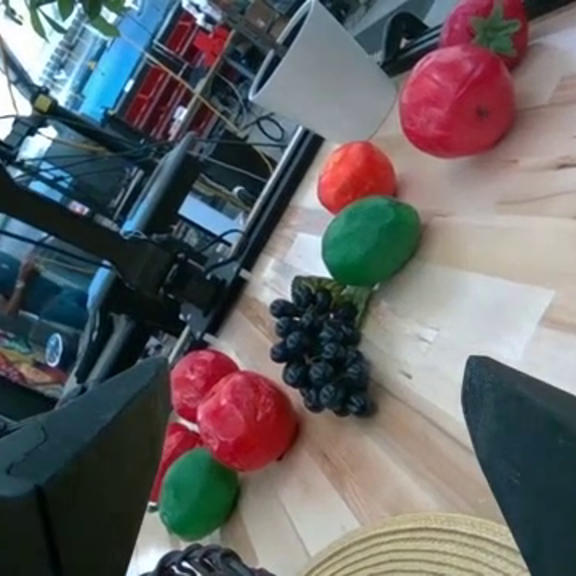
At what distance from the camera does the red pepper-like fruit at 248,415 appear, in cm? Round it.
The red pepper-like fruit at 248,415 sits about 42 cm away.
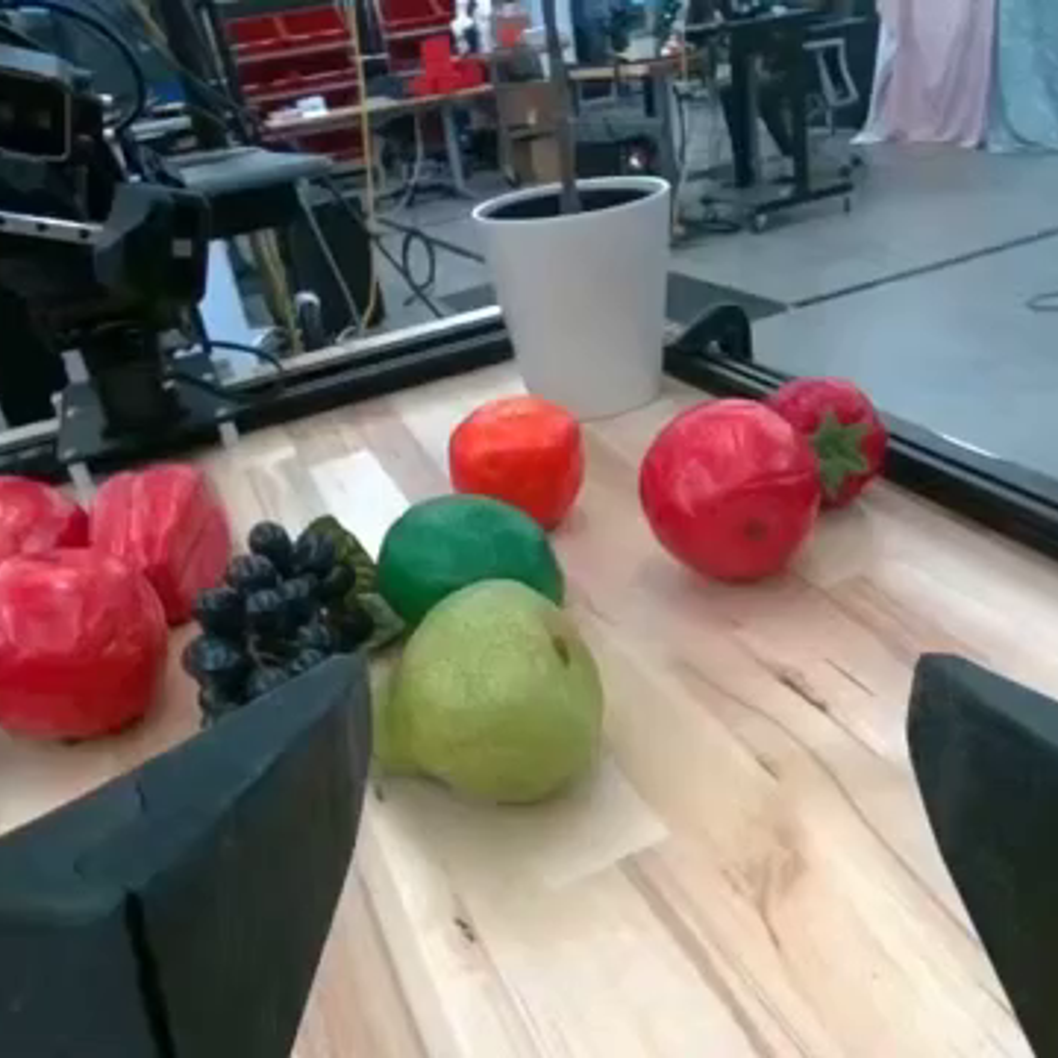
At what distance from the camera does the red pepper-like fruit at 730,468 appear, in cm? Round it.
The red pepper-like fruit at 730,468 sits about 41 cm away.
